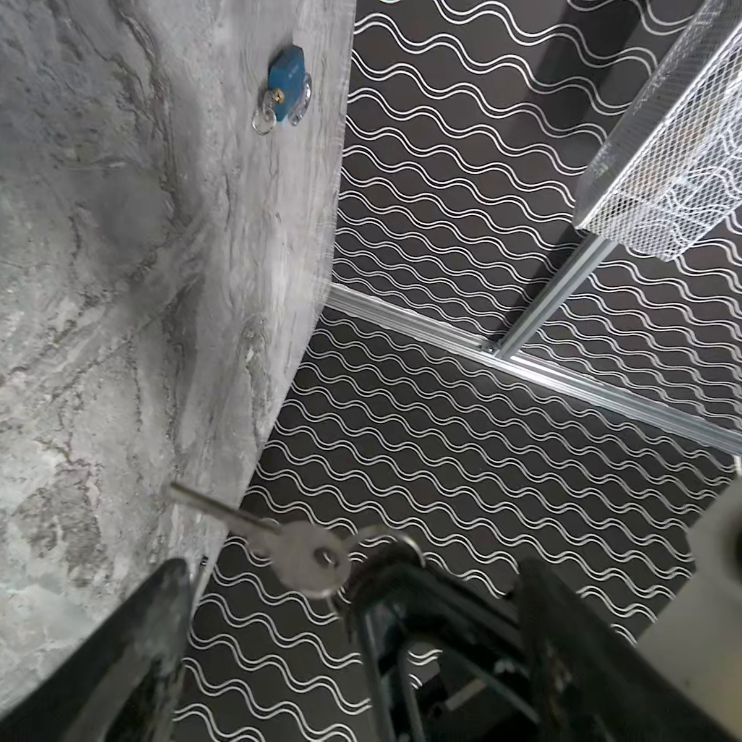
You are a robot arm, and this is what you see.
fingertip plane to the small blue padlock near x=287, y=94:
29.3 centimeters
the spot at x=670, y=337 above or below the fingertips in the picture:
above
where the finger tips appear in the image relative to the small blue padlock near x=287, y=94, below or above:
below
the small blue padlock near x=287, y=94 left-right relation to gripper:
left
